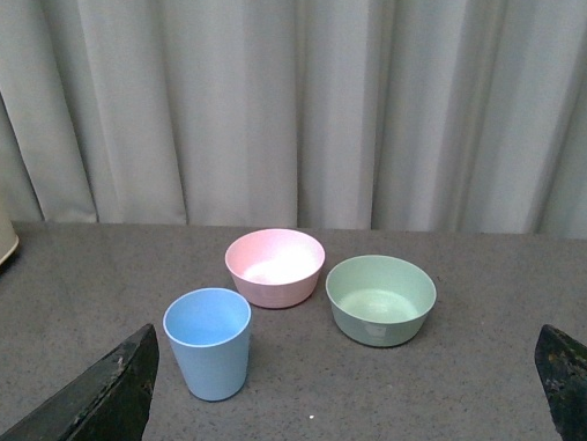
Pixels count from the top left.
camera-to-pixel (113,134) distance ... 63 centimeters.
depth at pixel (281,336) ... 50 centimeters.
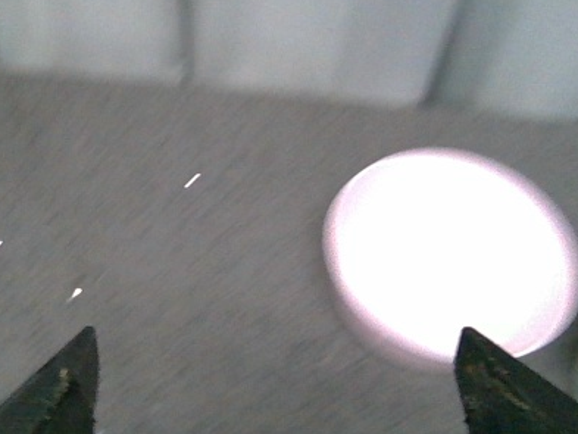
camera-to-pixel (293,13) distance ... 38 centimeters.
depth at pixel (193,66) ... 42 centimeters.
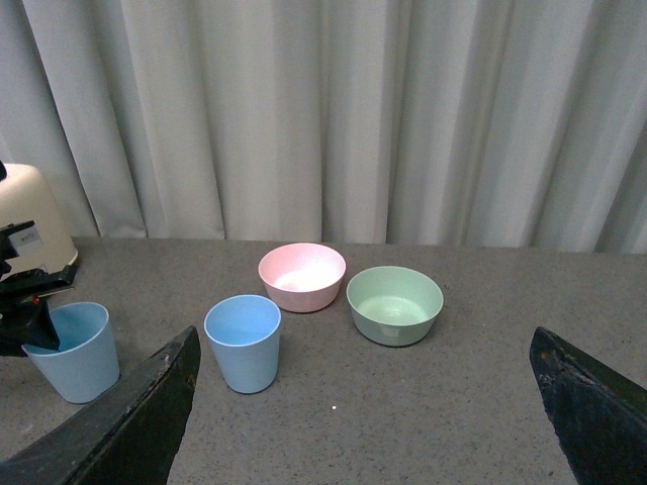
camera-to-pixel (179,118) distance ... 59 centimeters.
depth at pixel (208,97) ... 60 centimeters.
